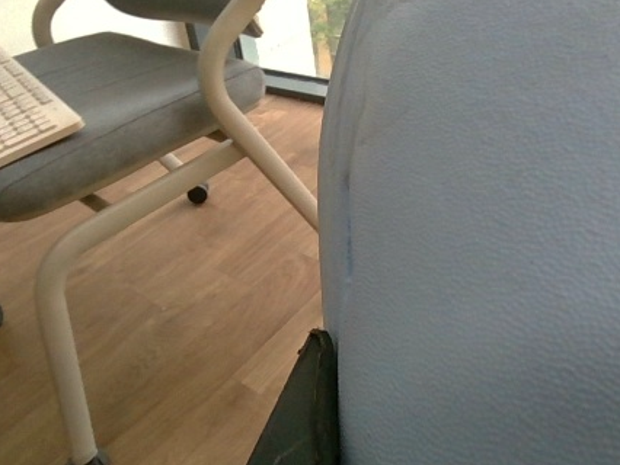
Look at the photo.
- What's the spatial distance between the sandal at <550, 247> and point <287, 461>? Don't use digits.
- four centimetres
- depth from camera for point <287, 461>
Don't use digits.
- six centimetres
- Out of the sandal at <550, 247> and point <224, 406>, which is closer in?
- the sandal at <550, 247>
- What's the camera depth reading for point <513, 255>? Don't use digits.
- seven centimetres
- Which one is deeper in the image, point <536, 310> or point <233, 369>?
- point <233, 369>
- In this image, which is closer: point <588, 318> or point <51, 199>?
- point <588, 318>
